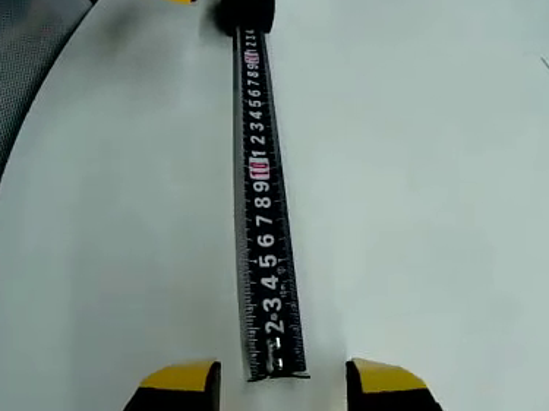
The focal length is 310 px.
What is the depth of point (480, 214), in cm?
16.0
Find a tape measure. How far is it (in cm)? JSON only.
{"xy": [270, 312], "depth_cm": 12.5}
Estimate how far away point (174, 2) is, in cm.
26.8
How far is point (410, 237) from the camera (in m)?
0.155
